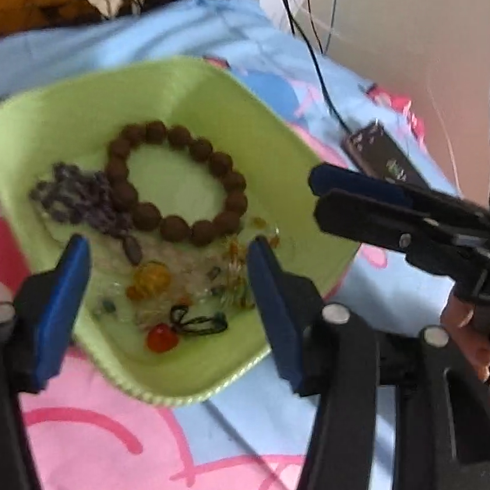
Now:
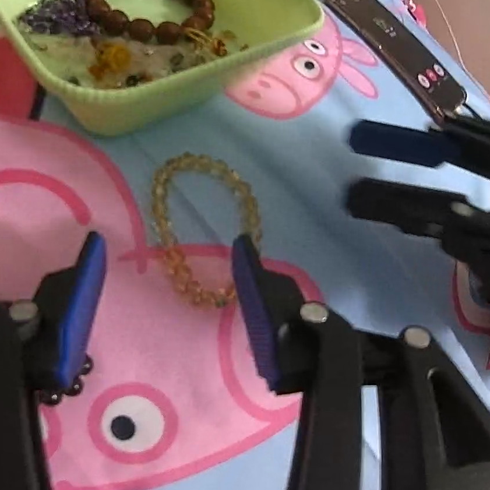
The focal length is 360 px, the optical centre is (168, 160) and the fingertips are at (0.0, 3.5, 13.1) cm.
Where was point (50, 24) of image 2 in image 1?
[69, 211]
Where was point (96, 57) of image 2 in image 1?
[133, 275]
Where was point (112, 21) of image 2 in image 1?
[143, 217]
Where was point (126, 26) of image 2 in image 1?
[159, 223]
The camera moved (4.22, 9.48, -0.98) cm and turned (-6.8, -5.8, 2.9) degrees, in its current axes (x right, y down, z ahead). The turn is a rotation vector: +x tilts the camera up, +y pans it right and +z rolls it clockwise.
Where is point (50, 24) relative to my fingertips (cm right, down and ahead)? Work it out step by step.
In image 1: (69, 211)
Lens distortion: too large to triangulate
Depth by eye ≈ 21.0 cm
Right of the camera ≈ -7.5 cm
Down from the camera ≈ -8.7 cm
From the fingertips = (right, down, depth) − fingertips = (-7.5, -8.7, 21.0) − (0.0, 3.5, 13.1) = (-7.5, -12.2, 7.9) cm
Between the fingers? no
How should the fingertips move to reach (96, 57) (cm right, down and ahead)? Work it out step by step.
In image 1: (133, 275)
Lens distortion: small
With the camera's turn undone = (133, 275) rotated by (6.8, 5.8, -2.9) degrees = (175, 230)
Disparity in y = 230 − 57 = 173 px
Pixels from centre = 230 − 160 = 70 px
Depth = (focal length × move down − pixels from centre × move ahead) ÷ disparity = (360 × 9.48 − 70 × (-0.98)) ÷ 173 = (3412.8 − (-68.6)) ÷ 173 = 3481.4 ÷ 173 = 20.1 cm
Right of the camera ≈ -4.2 cm
Down from the camera ≈ -6.0 cm
From the fingertips = (right, down, depth) − fingertips = (-4.2, -6.0, 20.1) − (0.0, 3.5, 13.1) = (-4.2, -9.5, 7.0) cm
Between the fingers? no
